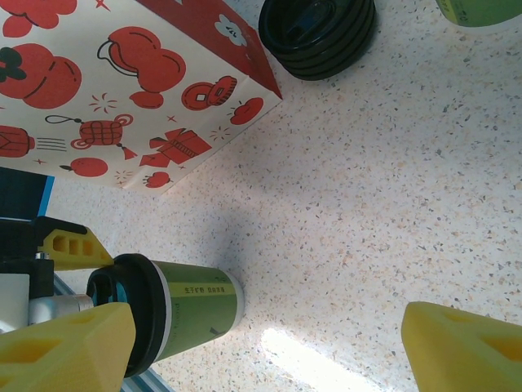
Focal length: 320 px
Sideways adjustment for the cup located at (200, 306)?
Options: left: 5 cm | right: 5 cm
left: 5 cm
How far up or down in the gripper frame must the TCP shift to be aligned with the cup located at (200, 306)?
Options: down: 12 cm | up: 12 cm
down: 12 cm
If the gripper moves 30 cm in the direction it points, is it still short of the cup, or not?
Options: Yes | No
No
